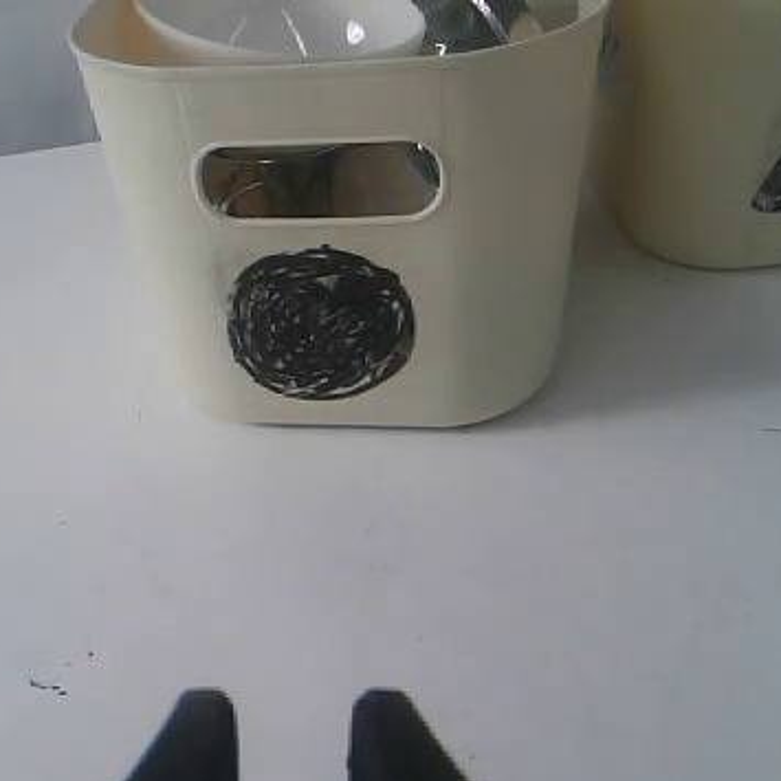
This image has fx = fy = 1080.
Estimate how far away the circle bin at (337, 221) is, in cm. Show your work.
Actual span ≈ 15.9 cm
Edge pixels: (124, 214), (575, 214)
Apparent span = 575 - 124 = 451 px
Distance = focal length × actual span / apparent span = 1080 × 15.9 / 451 = 38.1 cm
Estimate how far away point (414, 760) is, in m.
0.10
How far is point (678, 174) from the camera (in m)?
0.48
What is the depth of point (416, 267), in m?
0.37
